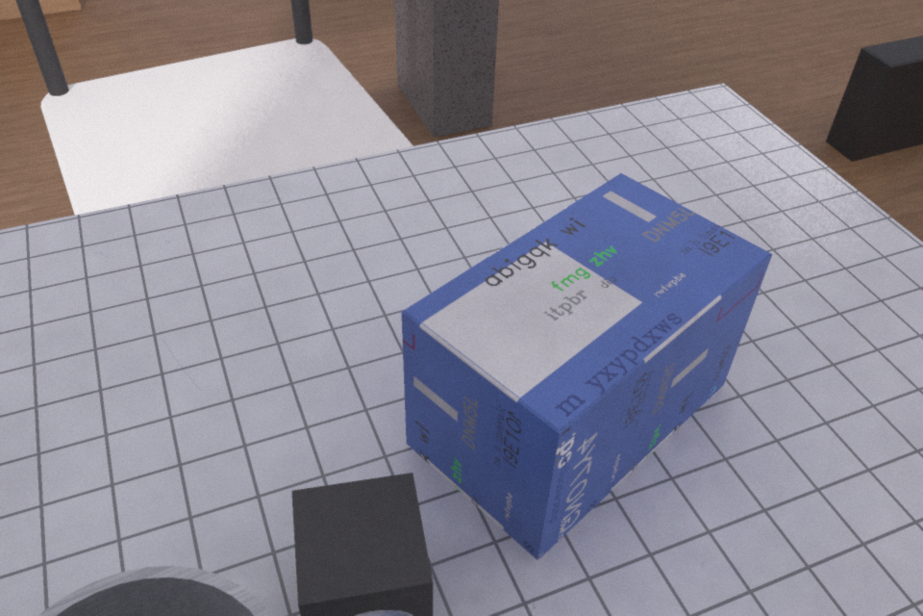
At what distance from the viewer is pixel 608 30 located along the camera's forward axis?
242.8cm

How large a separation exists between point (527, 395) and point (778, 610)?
0.123 metres

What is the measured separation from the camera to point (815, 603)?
289 millimetres

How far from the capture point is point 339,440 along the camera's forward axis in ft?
1.097

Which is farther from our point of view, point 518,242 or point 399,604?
point 518,242

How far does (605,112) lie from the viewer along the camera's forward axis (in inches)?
20.62

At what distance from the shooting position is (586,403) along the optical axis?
0.253 m

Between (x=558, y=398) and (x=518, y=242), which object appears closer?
(x=558, y=398)

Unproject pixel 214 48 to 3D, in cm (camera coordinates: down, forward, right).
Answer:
(-71.9, 228.9, -68.5)

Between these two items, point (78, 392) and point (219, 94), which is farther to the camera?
point (219, 94)

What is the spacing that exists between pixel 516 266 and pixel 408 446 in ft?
0.293

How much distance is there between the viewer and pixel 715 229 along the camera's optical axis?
1.040 feet

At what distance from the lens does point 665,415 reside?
0.318m

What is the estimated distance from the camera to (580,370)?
0.263 metres

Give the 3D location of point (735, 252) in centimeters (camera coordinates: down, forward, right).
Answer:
(-2.1, 30.7, 10.2)

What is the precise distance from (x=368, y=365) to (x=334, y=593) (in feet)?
0.438

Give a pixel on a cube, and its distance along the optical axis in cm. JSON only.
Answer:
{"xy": [361, 549], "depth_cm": 25.5}

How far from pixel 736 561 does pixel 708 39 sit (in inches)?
92.70
